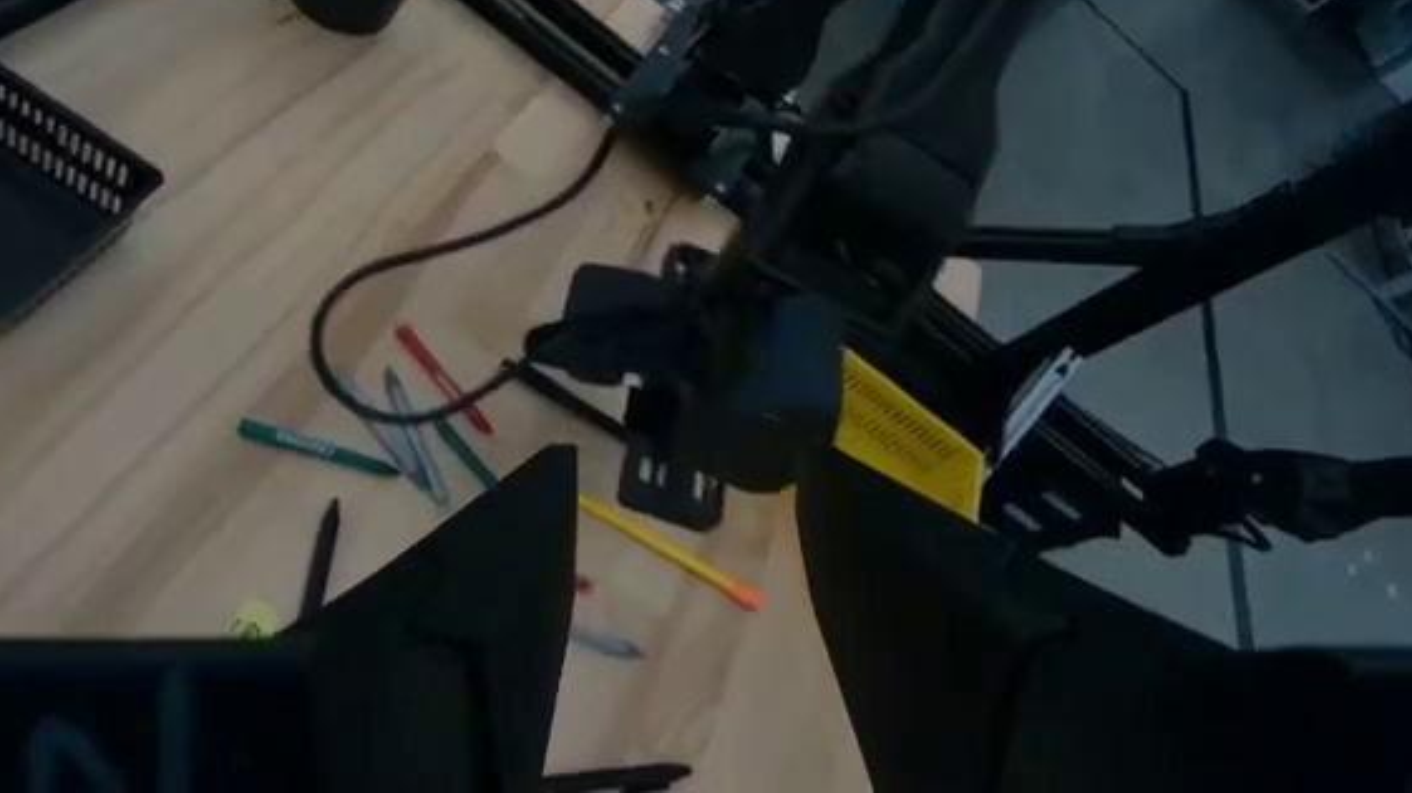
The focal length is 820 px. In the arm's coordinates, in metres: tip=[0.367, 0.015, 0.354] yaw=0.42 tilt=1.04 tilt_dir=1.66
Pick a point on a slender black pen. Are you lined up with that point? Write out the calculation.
Slender black pen: at (320, 567)
Spot straight below the gripper: (264, 783)
Gap right in the picture ≈ 0.004 m
Gap up in the picture ≈ 0.099 m
Picture right, in the arm's axes = (cos(yaw), sin(yaw)) = (cos(0.42), sin(0.42)) = (0.913, 0.408)
Picture up, in the arm's axes = (-sin(yaw), cos(yaw)) = (-0.408, 0.913)
Move = gap right × picture right + gap up × picture up = 0.004 × (0.913, 0.408) + 0.099 × (-0.408, 0.913) = (-0.037, 0.092) m
Target = tip + move = (0.367, 0.015) + (-0.037, 0.092) = (0.330, 0.107) m
Length of the move = √((-0.037)² + 0.092²) = 0.099 m
Lined up (within 0.02 m)? 0.099 ≥ 0.02, so no
